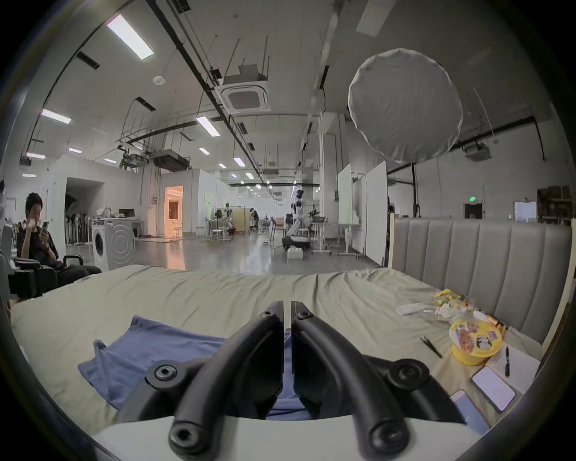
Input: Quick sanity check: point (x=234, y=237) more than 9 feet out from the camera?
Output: Yep
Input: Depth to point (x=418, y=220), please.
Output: Roughly 2.6 feet
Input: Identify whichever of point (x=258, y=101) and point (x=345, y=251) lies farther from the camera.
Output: Point (x=345, y=251)
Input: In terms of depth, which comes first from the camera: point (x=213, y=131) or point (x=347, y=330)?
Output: Point (x=347, y=330)
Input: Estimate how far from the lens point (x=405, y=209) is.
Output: Roughly 25.4 feet
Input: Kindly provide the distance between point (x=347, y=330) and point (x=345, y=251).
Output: Roughly 11.5 feet
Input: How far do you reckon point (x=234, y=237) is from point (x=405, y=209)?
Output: Roughly 28.3 feet
